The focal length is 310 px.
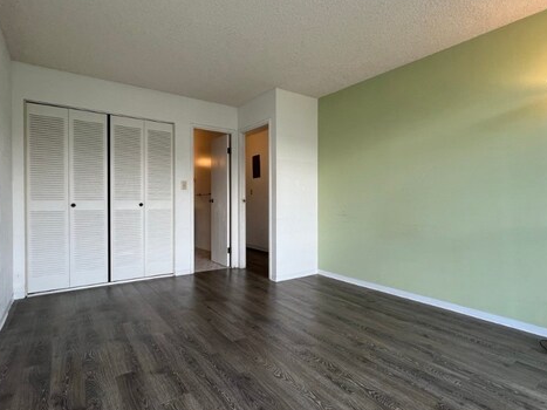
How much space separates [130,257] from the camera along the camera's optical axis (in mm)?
3923

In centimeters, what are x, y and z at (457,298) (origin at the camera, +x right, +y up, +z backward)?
(172, -87, -283)

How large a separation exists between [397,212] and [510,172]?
3.58 ft

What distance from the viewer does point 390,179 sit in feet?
11.1

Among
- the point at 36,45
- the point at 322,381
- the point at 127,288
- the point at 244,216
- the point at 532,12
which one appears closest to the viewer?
the point at 322,381

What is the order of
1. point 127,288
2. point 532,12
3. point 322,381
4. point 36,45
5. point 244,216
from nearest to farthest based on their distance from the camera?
point 322,381 < point 532,12 < point 36,45 < point 127,288 < point 244,216

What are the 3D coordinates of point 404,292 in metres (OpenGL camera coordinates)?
(1.42, -0.94, -3.27)

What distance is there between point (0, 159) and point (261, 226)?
424cm

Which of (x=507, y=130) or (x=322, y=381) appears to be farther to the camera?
(x=507, y=130)

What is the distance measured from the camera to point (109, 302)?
3.17 m

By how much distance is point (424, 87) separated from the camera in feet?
10.1

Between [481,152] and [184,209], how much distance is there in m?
3.51

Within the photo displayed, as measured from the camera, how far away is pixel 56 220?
348 centimetres

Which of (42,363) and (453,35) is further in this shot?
(453,35)

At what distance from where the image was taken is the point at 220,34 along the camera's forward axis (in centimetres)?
268

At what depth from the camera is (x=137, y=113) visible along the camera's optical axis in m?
3.90

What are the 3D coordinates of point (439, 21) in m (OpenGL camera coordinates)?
(1.36, 1.49, -2.45)

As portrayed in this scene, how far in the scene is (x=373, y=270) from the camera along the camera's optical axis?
3.60 m

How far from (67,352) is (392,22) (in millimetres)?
3481

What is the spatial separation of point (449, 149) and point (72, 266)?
4.20 metres

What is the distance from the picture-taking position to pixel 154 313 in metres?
2.88

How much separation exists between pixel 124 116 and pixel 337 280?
133 inches

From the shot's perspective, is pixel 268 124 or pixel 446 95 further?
pixel 268 124
